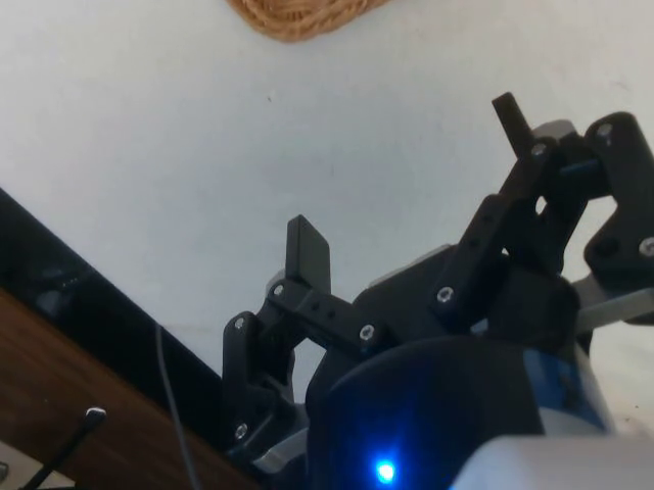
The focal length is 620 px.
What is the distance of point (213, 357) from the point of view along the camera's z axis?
80.0 cm

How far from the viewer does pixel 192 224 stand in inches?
23.94

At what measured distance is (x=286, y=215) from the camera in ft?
1.921

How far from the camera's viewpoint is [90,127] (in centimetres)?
52.8

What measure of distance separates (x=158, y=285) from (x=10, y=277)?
0.205m

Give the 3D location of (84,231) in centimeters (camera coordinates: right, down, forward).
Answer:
(-24.7, -2.5, 63.3)

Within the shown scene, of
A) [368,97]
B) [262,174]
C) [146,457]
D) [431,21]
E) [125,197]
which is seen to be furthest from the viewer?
[146,457]

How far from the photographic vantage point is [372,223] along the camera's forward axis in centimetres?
58.2

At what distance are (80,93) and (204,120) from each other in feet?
0.329

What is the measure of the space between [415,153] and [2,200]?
1.347 feet

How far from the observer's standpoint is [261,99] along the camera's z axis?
48.9 centimetres

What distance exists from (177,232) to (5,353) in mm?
442

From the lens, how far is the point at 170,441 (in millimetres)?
1052

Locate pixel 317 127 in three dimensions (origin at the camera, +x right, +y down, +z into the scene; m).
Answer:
(-0.009, -0.105, 0.503)

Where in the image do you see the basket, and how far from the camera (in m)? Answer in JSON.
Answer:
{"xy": [297, 15], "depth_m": 0.371}

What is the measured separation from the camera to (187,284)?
0.684m

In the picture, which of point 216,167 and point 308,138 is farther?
point 216,167

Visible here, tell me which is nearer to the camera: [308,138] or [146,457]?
[308,138]
